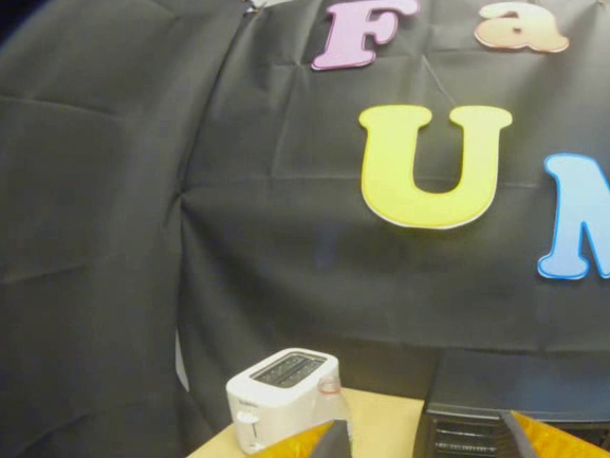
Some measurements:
How far are point <534, 105> and point <217, 60> from each other? I need it in cm.
Answer:
96.0 centimetres
Camera distance of point <470, 324>? I need it in cm.
Answer:
65.2 centimetres
I'd like to know which is nearer the camera: point <217, 60> or point <594, 298>.
Answer:
point <594, 298>
Given 30 centimetres, is point <534, 105> nearer the camera than that? Return a boolean.
Answer:
false
Point <170, 218> nearer to the lens than point <433, 159>? Return a boolean.
Answer:
false
